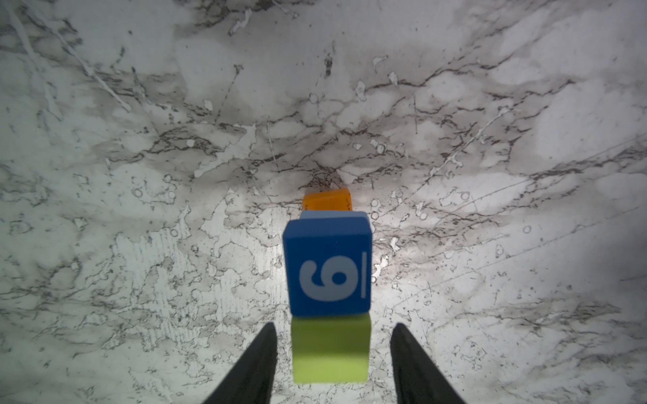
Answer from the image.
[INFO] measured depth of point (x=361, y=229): 3.0in
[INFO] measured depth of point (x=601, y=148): 5.6in
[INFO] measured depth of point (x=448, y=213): 6.0in
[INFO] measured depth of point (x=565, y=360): 7.8in
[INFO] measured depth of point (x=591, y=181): 5.8in
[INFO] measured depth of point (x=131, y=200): 5.7in
